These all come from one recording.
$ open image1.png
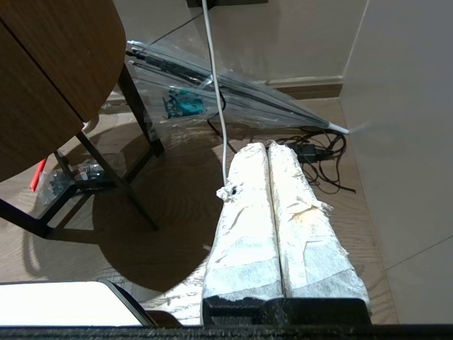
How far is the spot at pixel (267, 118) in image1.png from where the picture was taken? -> 81 cm
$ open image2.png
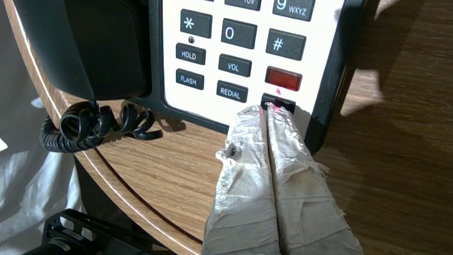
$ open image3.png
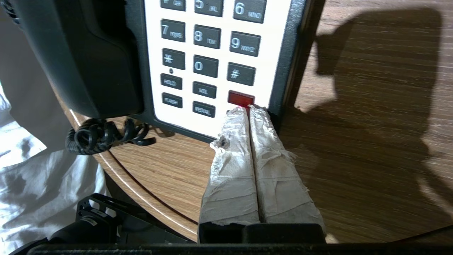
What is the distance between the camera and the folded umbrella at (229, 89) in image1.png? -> 77 cm
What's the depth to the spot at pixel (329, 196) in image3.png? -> 15 cm
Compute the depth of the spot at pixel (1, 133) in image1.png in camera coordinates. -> 32 cm
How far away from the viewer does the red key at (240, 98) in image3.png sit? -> 12 cm
